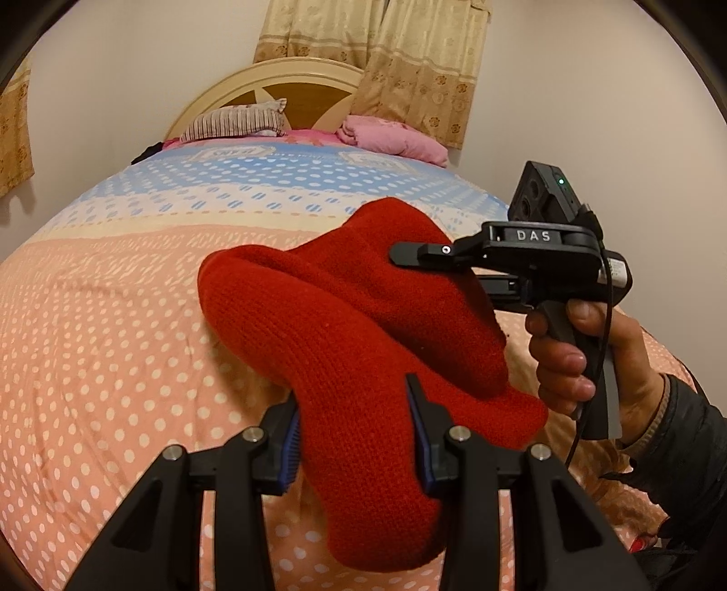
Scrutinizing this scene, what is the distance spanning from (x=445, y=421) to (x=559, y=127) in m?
1.961

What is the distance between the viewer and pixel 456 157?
1815 mm

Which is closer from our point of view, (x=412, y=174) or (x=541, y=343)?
(x=541, y=343)

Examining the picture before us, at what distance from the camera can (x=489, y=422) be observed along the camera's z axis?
146 mm

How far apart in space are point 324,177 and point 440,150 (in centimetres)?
100.3

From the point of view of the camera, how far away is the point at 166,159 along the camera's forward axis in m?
0.780

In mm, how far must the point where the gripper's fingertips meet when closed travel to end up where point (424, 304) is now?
70

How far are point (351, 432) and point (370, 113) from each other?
76.05 inches

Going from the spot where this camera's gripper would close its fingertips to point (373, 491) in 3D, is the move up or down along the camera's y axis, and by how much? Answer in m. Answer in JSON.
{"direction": "down", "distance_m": 0.022}

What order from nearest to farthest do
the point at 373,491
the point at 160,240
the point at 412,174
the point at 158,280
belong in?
the point at 373,491 → the point at 158,280 → the point at 160,240 → the point at 412,174

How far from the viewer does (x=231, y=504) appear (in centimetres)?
4.8

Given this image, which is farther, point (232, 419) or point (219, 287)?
point (232, 419)

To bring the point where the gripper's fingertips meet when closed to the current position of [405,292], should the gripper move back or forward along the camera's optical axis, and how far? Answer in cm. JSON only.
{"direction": "forward", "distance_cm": 4.2}

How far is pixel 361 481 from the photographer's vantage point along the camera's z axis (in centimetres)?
7.6

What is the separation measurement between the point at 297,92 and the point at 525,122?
1561 mm

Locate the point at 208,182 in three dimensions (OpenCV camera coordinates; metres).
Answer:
(-0.346, -0.300, 0.542)

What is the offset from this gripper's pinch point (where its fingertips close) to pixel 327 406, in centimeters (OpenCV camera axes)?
(-0.9, -0.1, -3.6)

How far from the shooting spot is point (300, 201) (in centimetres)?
50.6

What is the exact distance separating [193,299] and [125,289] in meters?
0.103

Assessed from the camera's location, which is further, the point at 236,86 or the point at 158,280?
the point at 236,86

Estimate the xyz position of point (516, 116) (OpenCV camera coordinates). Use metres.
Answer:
(1.171, -1.408, 1.400)

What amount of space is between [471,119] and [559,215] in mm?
2123

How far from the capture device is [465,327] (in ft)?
0.548

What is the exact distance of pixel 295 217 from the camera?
449 mm

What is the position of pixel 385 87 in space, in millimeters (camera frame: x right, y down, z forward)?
(194, -1442, 1374)

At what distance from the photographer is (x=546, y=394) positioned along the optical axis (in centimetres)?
16.3

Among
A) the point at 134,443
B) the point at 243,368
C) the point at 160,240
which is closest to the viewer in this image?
the point at 134,443
